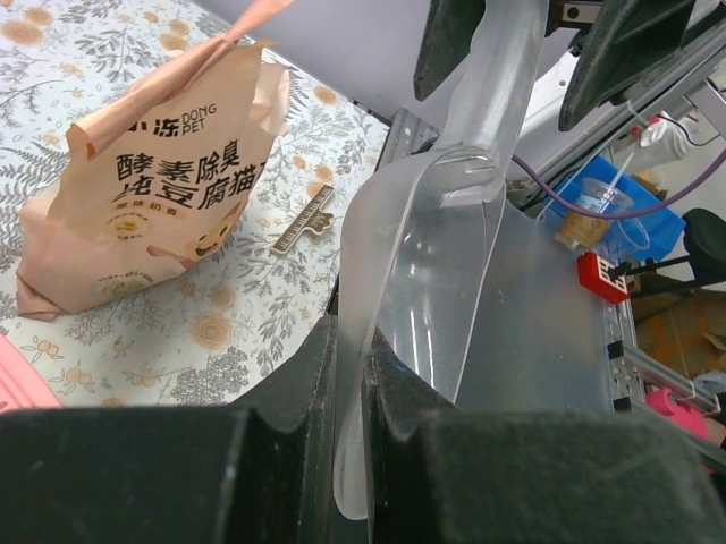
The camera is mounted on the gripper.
1. The spot at pixel (x=33, y=309) further away than the scoop seen at (x=442, y=261)?
Options: Yes | No
Yes
2. Guess how far the spot at pixel (x=154, y=163) is from the lens.
Options: 69 centimetres | 29 centimetres | 45 centimetres
29 centimetres
3. Estimate the camera's range to the spot at pixel (x=528, y=406).
Options: 62 centimetres | 135 centimetres
62 centimetres
4. In the actual world, the spot at pixel (x=183, y=349) is how far from the spot at pixel (x=193, y=296)?
6 centimetres
